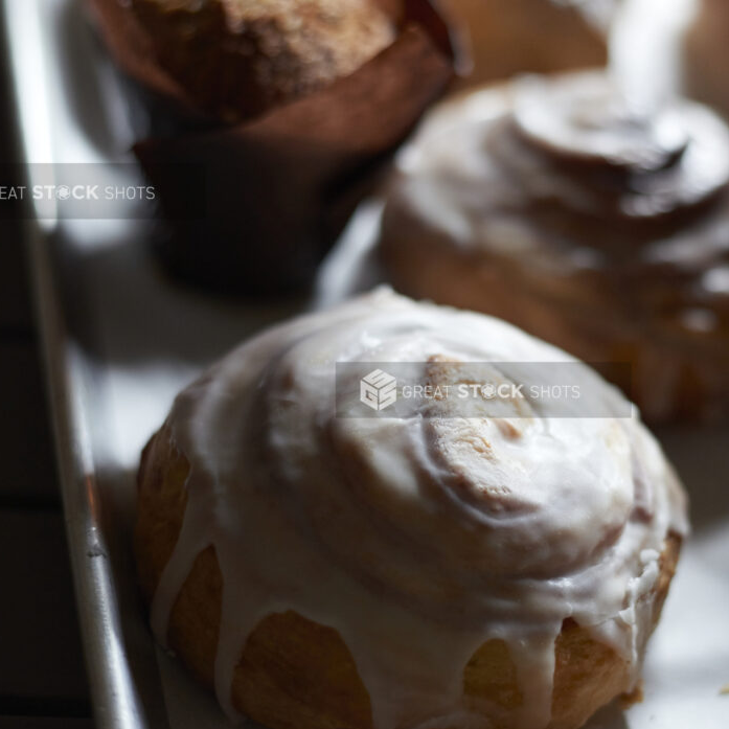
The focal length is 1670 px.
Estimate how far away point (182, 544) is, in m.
0.320
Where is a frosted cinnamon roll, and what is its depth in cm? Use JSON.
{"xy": [407, 537], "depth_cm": 30.9}
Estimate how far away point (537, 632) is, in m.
0.312
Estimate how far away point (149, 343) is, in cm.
40.1
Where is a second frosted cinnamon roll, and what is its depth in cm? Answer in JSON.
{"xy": [601, 236], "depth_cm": 40.9}
